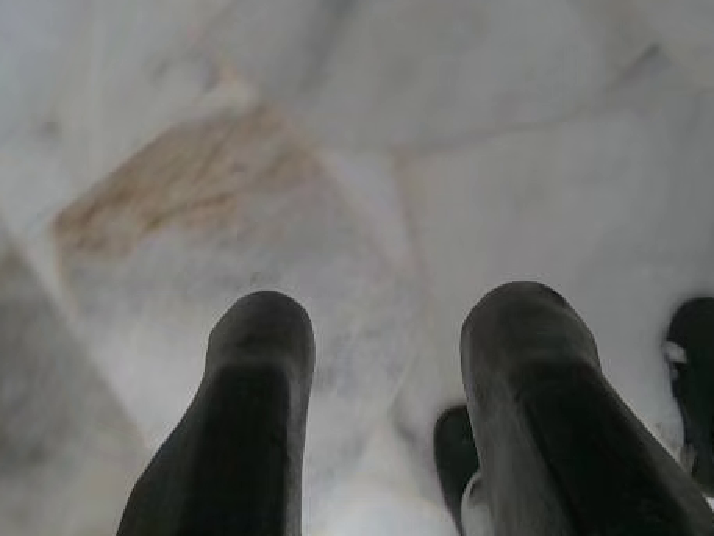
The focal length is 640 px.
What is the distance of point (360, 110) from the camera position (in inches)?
24.98

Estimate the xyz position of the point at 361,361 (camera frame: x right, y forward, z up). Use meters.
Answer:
(0.004, 0.625, -0.092)

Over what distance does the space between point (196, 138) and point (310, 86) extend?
12.6 centimetres

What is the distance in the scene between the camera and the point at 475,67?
0.628 m

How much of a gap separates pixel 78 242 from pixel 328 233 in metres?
0.259

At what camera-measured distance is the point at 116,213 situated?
64.9 centimetres

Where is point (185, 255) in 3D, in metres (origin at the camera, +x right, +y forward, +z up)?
(-0.174, 0.643, 0.012)

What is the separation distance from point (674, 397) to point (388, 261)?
11.87 inches

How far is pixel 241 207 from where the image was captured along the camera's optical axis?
0.640 meters

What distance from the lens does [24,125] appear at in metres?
0.660

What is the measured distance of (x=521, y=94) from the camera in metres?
0.624

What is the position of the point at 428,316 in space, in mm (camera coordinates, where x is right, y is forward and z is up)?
(69, 622, -48)

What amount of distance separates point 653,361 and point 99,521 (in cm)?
57.3

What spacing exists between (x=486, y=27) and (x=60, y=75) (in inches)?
17.07

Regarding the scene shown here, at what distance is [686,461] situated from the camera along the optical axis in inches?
23.24

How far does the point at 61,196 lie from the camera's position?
653 millimetres

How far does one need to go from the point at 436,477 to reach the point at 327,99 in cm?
38.6

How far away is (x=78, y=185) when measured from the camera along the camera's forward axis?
2.140 ft
